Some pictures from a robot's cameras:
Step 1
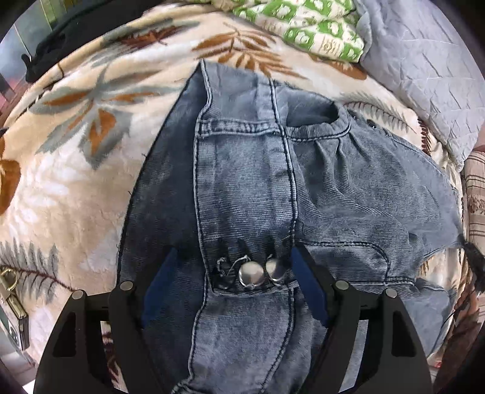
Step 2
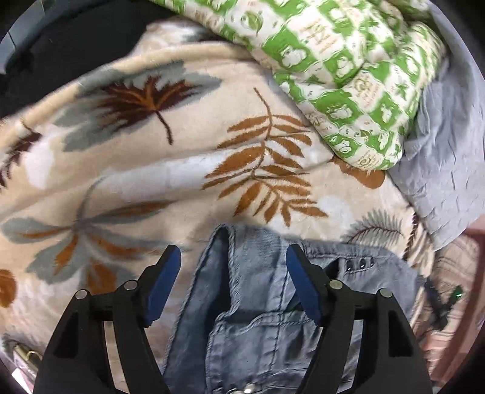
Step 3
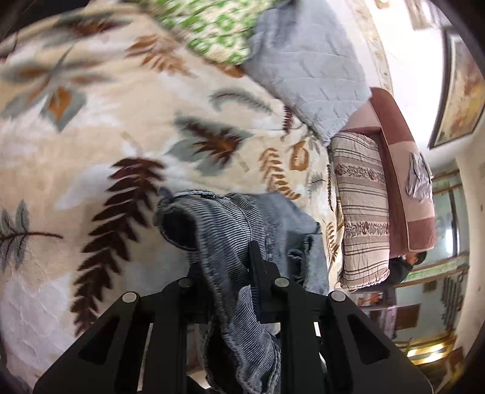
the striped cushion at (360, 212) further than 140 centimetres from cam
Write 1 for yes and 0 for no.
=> 0
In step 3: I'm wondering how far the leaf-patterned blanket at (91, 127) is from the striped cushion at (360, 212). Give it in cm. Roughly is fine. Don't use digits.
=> eighty-six centimetres
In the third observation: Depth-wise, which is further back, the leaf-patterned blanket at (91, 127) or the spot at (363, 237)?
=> the spot at (363, 237)
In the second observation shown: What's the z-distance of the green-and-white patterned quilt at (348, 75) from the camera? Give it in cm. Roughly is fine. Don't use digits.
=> twelve centimetres
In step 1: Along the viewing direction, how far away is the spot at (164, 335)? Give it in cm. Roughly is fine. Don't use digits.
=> nine centimetres
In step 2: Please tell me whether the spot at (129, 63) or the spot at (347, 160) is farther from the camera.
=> the spot at (347, 160)
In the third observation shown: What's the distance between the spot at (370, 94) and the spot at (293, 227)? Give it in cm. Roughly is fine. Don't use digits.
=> seventy-four centimetres
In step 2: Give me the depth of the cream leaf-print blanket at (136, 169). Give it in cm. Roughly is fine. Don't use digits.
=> twelve centimetres
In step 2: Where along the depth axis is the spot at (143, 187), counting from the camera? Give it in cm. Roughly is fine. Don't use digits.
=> twelve centimetres
